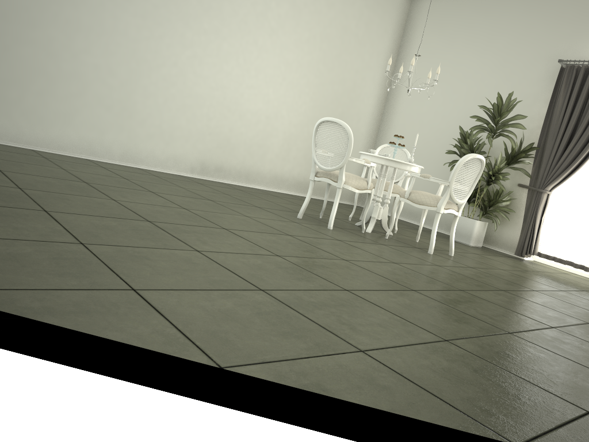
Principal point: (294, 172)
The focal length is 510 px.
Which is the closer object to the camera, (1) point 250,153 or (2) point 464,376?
(2) point 464,376

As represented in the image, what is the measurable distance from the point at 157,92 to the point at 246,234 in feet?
10.7

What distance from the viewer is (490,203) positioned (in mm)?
6871

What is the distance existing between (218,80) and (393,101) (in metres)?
3.44

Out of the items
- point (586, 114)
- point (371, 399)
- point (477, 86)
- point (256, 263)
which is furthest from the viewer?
point (477, 86)

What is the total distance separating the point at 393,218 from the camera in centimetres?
529

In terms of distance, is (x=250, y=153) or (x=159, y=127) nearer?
(x=159, y=127)

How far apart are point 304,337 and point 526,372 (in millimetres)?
964

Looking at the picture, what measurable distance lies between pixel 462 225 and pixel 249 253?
4.64 m

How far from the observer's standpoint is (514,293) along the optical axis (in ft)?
12.8

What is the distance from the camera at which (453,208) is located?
513 centimetres

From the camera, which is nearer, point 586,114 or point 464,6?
point 586,114

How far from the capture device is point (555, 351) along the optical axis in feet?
8.20

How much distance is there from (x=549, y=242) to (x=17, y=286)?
6448mm

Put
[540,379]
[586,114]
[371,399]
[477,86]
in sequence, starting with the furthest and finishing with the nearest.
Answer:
[477,86]
[586,114]
[540,379]
[371,399]

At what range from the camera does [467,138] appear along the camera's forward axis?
664 centimetres

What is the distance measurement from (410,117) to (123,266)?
23.0 feet

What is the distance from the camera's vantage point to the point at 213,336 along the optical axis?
1.65 m

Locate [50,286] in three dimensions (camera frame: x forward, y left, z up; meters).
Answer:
(1.73, 0.83, -0.38)

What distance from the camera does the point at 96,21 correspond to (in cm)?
560

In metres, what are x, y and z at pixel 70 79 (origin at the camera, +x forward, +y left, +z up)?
(5.54, 2.44, 1.02)

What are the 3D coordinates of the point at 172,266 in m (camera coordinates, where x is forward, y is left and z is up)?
(2.32, 0.56, -0.43)

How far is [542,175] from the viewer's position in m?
6.54
